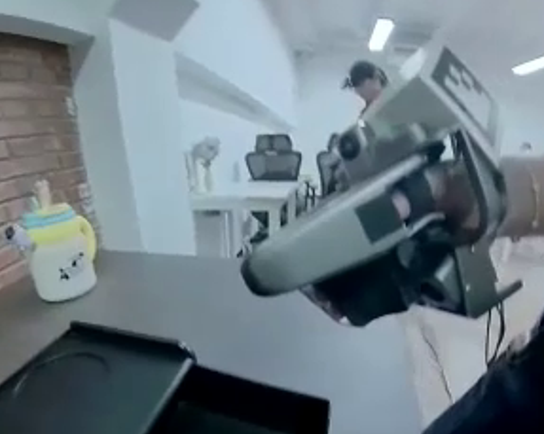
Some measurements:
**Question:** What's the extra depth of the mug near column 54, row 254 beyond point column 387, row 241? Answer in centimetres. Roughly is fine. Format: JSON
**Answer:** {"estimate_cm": 26}

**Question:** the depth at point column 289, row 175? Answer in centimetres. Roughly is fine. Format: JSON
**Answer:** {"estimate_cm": 271}

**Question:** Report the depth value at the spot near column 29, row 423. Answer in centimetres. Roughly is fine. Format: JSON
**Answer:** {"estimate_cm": 11}

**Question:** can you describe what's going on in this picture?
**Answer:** a hand is holding up a chunky grey gripper device over a dark table, with an open black case or tray in front and a white and yellow cup with a cartoon face off to the left. behind it there's a white table with office chairs, and someone in a dark cap is partly hidden by the device.

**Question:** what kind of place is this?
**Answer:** a bright, white-walled office or workspace

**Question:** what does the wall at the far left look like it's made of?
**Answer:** it looks like it's made of brick.

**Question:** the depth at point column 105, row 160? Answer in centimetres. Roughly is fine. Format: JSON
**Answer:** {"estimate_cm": 91}

